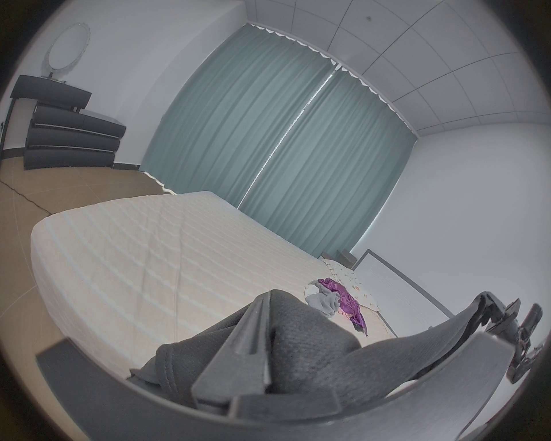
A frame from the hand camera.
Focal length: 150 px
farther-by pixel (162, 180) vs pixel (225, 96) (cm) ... 24
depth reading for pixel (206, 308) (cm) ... 38
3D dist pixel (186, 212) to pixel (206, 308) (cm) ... 60
